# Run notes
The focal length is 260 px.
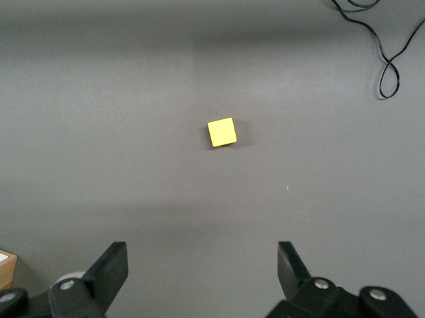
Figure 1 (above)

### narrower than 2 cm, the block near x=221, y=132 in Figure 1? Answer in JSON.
{"answer": false}

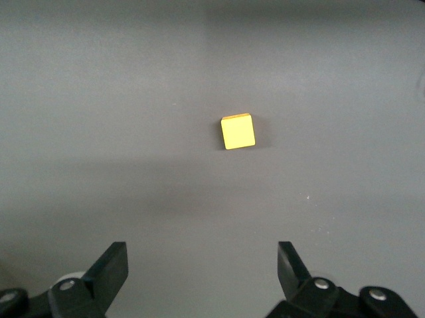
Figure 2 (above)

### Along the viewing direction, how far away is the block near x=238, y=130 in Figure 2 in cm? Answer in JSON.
{"answer_cm": 41.8}

